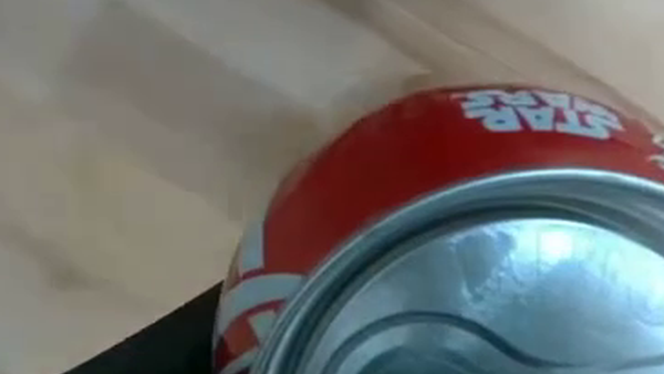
estimated depth of the red aluminium cola can at 528,325 (millimetres): 49
estimated depth of point 137,290 (millimetres): 215
estimated depth of point 311,132 (millimetres): 199
estimated depth of point 630,62 (millimetres): 186
estimated depth of point 407,84 (millimetres): 193
estimated depth of point 236,150 (millimetres): 202
the red aluminium cola can at 528,325 / point 393,42 distance (millimetres): 154
